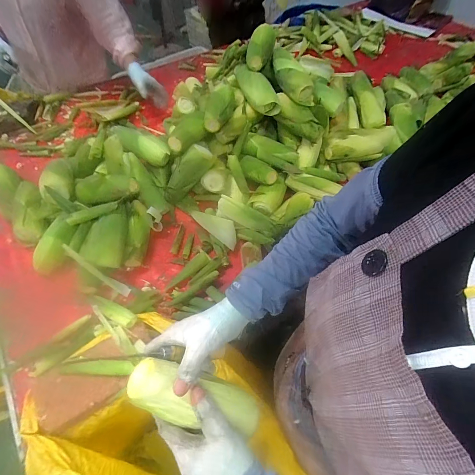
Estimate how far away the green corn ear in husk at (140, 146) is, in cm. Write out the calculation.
Edges: (110, 129), (170, 159)
Real size ~ 18.8 cm
Size in pixels = sqrt((170 - 110)**2 + (159 - 129)**2) = 67 px
Focal length ~ 280 px
Distance from the camera = focal length * real size / size in pixels = 280 * 18.8 / 67 = 78.6 cm
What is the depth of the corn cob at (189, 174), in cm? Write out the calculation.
Edges: (207, 148), (166, 199)
Real size ~ 18.8 cm
Size in pixels = sqrt((207 - 166)**2 + (199 - 148)**2) = 65 px
Distance from the camera = focal length * real size / size in pixels = 280 * 18.8 / 65 = 81.0 cm
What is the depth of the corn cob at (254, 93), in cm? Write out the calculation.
Edges: (241, 65), (273, 116)
Real size ~ 18.0 cm
Size in pixels = sqrt((273 - 241)**2 + (116 - 65)**2) = 60 px
Distance from the camera = focal length * real size / size in pixels = 280 * 18.0 / 60 = 84.0 cm
